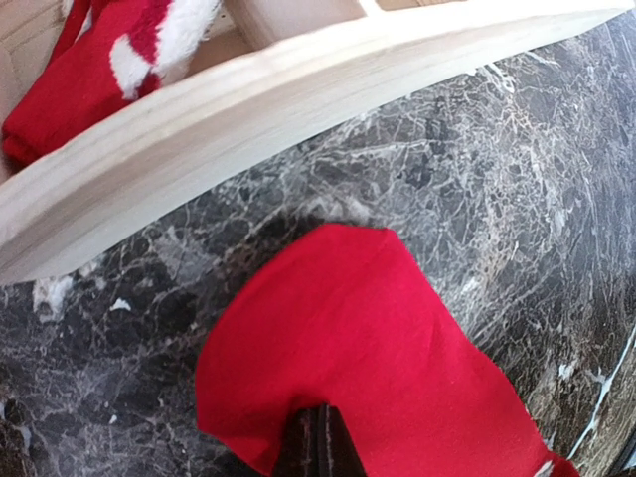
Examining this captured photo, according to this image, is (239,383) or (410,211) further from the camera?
(410,211)

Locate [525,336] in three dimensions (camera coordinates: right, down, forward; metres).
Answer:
(0.093, 0.042, 0.124)

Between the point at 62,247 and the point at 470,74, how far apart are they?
0.150 meters

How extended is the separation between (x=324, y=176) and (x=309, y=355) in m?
0.052

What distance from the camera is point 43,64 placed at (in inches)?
2.81

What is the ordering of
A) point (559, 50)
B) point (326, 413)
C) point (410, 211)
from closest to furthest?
point (326, 413) < point (410, 211) < point (559, 50)

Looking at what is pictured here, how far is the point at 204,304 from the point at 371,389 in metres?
0.054

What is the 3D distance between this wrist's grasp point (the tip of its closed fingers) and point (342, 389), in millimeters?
12

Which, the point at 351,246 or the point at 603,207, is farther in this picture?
the point at 603,207

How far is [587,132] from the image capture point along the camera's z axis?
0.149 m

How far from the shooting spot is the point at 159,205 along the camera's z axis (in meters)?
0.072

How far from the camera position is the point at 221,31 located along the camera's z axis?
8.9cm

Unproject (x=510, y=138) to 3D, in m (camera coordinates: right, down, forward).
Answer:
(0.086, -0.043, 0.125)

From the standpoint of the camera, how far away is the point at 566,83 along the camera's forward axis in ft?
0.477

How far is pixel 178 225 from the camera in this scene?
8.8cm

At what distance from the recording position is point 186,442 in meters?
0.085

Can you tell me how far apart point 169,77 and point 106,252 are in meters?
0.050

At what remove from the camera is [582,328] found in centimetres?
13.9

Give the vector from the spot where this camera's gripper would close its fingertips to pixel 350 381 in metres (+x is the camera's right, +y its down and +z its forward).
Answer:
(0.009, -0.011, 0.001)

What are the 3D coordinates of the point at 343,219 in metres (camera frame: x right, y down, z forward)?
(0.010, -0.006, 0.102)

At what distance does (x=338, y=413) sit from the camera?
8.0 centimetres

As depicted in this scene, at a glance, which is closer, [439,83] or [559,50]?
[439,83]

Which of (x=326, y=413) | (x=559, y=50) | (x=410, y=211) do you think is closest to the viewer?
(x=326, y=413)

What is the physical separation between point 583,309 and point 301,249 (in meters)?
0.160

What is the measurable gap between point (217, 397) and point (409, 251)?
7.3 centimetres

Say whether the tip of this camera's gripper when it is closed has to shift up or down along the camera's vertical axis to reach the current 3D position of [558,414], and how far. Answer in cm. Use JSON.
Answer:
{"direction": "down", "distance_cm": 4.3}

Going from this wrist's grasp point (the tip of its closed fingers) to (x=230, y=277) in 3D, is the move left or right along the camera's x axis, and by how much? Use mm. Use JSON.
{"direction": "left", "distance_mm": 24}
